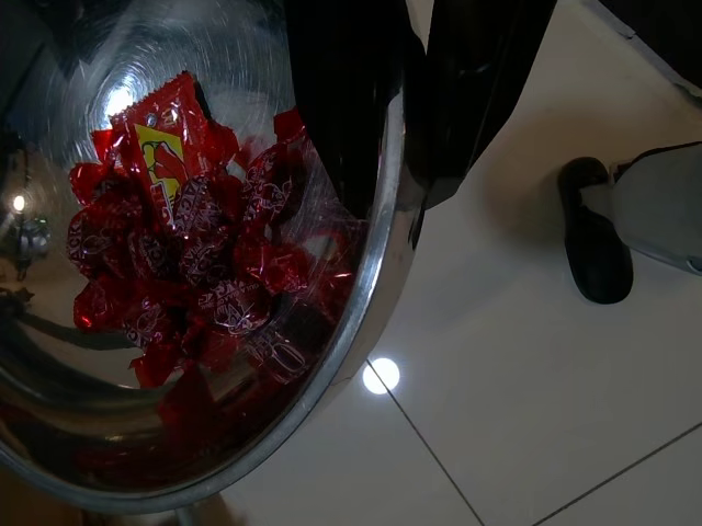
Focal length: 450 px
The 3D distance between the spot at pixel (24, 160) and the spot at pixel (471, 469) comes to sixty-one centimetres.
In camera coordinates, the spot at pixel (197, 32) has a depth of fourteen centimetres.
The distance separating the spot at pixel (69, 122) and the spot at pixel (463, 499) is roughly sixty-three centimetres.
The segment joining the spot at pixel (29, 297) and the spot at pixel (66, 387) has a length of four centimetres.
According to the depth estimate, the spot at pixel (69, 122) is seventeen centimetres from the camera.
